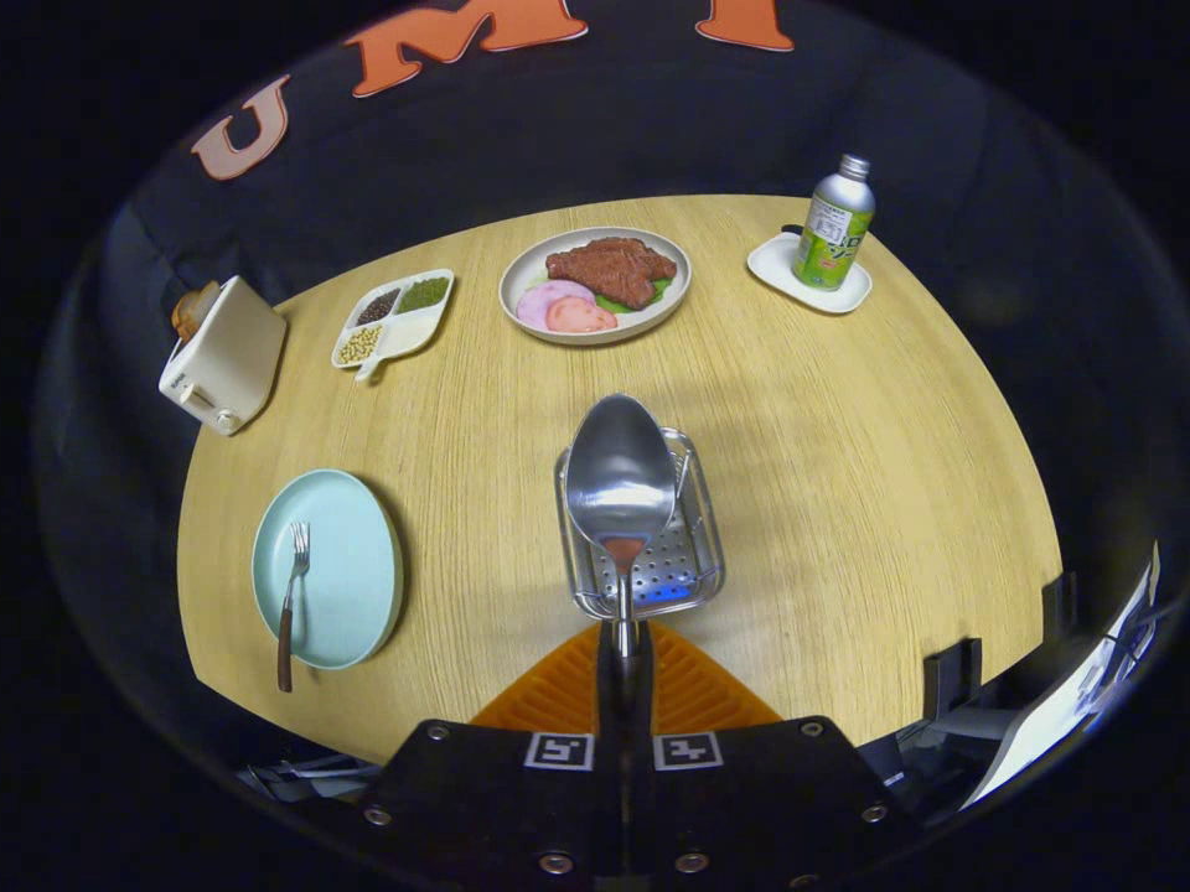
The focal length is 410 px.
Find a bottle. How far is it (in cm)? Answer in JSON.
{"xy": [844, 200], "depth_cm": 25.2}
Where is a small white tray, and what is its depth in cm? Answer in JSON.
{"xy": [772, 255], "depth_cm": 40.7}
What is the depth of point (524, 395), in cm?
36.2
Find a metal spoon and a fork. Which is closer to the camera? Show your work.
Metal spoon: at (619, 462), depth ≈ 15.2 cm
Fork: at (299, 528), depth ≈ 31.3 cm
Compare the depths: 15.2 < 31.3
Closer to the camera: metal spoon
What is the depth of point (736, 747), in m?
0.06
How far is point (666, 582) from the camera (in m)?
0.27
